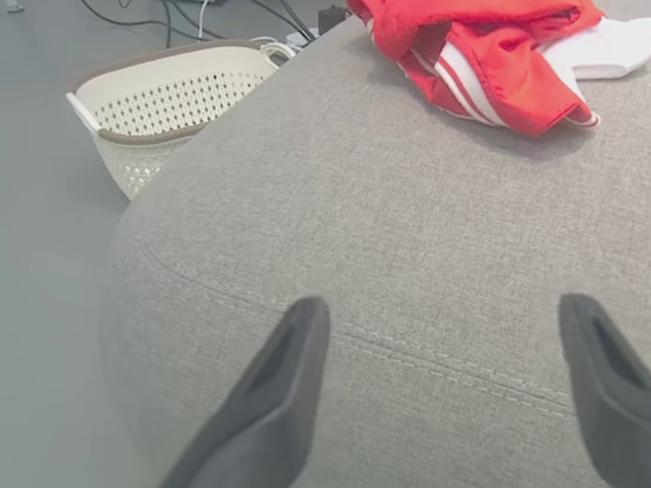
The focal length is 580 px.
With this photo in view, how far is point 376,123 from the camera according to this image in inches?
13.09

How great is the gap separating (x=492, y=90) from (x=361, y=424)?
0.565 ft

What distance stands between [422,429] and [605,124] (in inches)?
7.71

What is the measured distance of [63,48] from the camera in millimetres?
1333

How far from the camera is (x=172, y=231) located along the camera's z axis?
0.309 metres

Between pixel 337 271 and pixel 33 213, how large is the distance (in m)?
0.731

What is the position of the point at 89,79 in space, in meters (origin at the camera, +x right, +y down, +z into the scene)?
(-0.319, -0.227, 0.894)

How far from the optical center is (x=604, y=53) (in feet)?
1.095

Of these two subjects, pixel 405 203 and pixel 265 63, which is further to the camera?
pixel 265 63

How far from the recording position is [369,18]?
392mm

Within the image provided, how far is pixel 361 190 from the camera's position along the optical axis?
291 mm

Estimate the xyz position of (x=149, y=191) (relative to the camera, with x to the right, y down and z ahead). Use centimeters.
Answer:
(-9.3, -2.8, 34.6)

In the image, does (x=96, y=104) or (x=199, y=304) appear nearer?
(x=199, y=304)

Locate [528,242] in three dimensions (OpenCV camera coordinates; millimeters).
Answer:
(91, -1, 251)

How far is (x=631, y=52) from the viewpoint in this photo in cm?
33.1

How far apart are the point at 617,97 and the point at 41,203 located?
0.805 metres

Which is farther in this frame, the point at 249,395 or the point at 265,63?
the point at 265,63

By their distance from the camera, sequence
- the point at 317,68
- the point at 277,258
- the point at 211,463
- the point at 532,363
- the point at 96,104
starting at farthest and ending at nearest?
the point at 96,104
the point at 317,68
the point at 277,258
the point at 532,363
the point at 211,463

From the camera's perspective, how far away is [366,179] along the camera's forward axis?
0.974 ft

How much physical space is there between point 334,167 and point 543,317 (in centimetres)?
13.4

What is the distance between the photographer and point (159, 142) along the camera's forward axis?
0.753 m

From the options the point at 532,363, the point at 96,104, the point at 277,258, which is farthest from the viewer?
the point at 96,104

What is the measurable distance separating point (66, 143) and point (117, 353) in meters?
0.797
